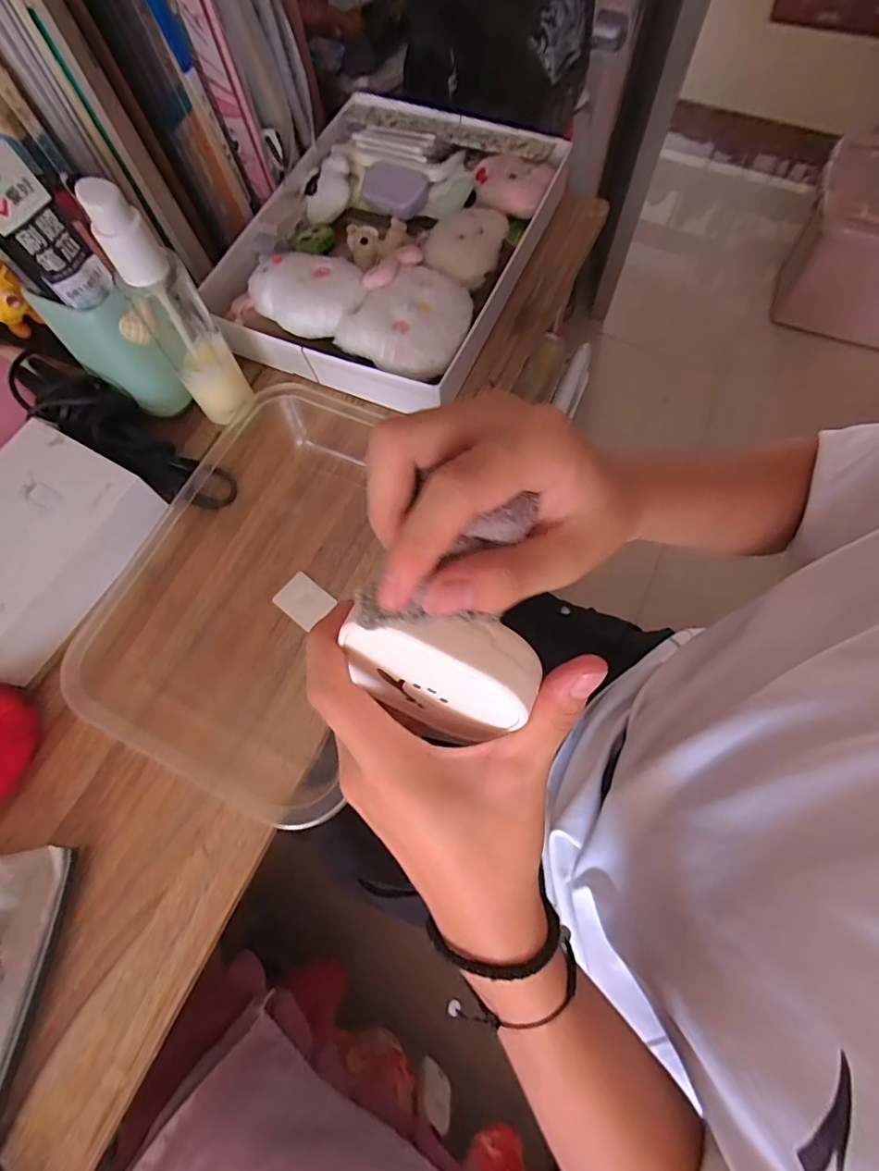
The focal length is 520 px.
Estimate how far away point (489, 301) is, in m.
0.420
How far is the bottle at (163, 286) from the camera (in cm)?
34.4
